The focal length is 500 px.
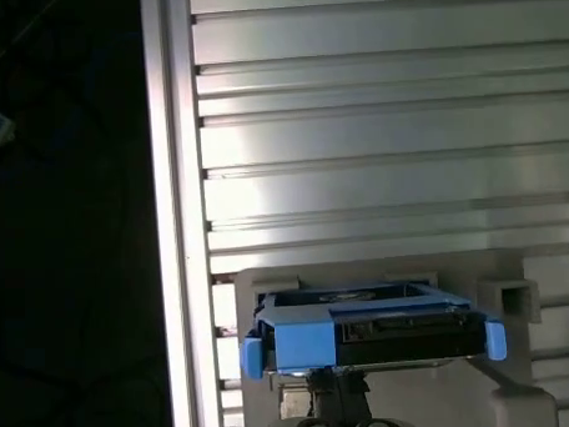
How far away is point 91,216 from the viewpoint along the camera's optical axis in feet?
3.877

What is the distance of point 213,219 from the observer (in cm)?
37.1

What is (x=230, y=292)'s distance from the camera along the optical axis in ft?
1.210

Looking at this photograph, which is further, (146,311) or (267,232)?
(146,311)

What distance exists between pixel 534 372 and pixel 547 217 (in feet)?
0.387

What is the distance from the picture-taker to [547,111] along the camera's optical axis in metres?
0.370

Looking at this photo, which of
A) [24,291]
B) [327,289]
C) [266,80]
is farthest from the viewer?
[24,291]

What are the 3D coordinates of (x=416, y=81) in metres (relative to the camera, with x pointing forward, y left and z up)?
(0.372, -0.100, 0.100)

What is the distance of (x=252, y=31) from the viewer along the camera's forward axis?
0.375 meters

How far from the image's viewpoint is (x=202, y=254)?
0.369 metres

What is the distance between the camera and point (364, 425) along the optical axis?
0.381 ft

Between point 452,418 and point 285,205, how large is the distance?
7.89 inches

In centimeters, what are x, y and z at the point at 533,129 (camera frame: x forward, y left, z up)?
(37.0, -19.1, 6.5)

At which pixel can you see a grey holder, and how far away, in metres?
(504, 401), 0.225 metres

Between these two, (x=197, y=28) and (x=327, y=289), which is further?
(x=197, y=28)

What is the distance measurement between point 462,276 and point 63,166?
106.0 cm

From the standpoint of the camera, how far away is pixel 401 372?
0.358m

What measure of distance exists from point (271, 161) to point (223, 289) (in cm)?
10.1
